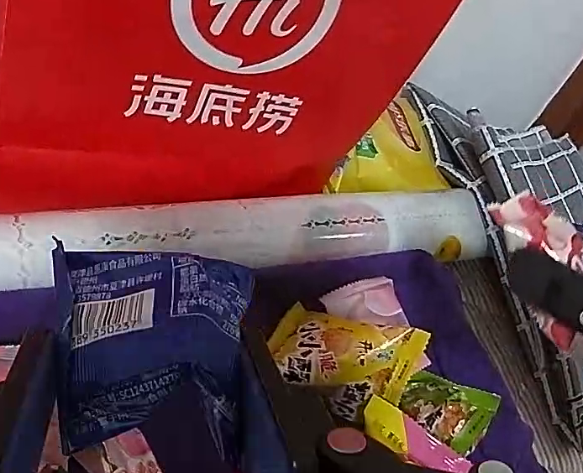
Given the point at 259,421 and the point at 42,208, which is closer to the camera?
the point at 259,421

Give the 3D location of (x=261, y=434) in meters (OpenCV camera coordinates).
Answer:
(-0.004, 0.037, 0.093)

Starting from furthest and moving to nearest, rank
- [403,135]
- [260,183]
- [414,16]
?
[403,135], [260,183], [414,16]

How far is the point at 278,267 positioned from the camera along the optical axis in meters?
0.29

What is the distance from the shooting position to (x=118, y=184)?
27.6 centimetres

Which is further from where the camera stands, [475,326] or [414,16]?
[475,326]

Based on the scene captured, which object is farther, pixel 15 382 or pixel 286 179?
pixel 286 179

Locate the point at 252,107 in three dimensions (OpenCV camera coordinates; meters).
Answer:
(-0.019, -0.068, 0.270)

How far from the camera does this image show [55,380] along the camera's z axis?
101mm

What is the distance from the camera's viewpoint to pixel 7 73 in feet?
0.64

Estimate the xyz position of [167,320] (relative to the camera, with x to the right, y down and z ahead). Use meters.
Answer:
(-0.027, 0.019, 0.113)

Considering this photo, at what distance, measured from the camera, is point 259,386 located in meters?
0.10

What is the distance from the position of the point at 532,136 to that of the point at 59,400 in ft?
1.89

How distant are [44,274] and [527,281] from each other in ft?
0.66

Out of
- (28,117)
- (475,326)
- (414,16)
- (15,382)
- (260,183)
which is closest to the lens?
(15,382)

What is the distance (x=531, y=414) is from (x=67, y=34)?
1.344 feet

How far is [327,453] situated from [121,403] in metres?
0.05

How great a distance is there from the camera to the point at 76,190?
0.877 ft

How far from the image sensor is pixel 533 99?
24.64 inches

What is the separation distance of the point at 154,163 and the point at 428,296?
0.20 meters

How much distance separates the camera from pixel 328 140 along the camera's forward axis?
315mm

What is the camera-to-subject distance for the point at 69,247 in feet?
0.72

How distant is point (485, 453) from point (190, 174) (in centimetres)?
25.3
